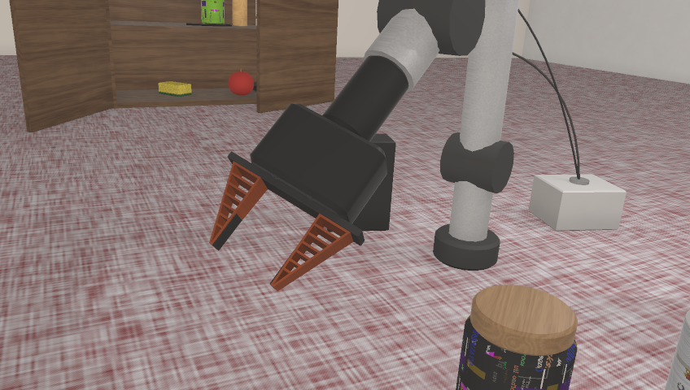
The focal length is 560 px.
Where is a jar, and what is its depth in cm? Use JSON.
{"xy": [517, 341], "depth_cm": 33.1}
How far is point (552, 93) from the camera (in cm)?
235.9
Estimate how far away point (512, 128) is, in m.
1.622
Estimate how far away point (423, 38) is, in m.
0.464
